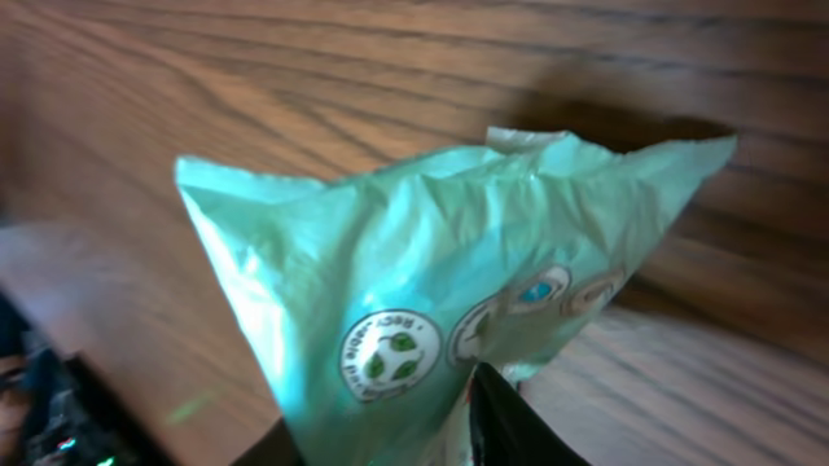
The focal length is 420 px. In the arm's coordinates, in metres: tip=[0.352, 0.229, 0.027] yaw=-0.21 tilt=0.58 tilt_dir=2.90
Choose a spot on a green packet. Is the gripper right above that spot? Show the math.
Green packet: pixel (438, 263)
Where the gripper would land: (477, 312)
Offset right in the image ≈ 0.014 m, ignoring height (the point only appears left of the landing spot because of the viewpoint)
Offset up in the image ≈ 0.042 m
Image right, in the arm's axes = (cos(yaw), sin(yaw)) = (cos(-0.21), sin(-0.21)) = (0.978, -0.208)
Image up, in the arm's axes = (-sin(yaw), cos(yaw)) = (0.208, 0.978)
Move = offset right · image right + offset up · image up = 0.014 · (0.978, -0.208) + 0.042 · (0.208, 0.978) = (0.022, 0.038) m
New position = tip + move = (0.352, 0.229) + (0.022, 0.038) = (0.374, 0.267) m
Length of the move = √(0.022² + 0.038²) = 0.044 m
Lined up (within 0.02 m)? 0.044 ≥ 0.02, so no
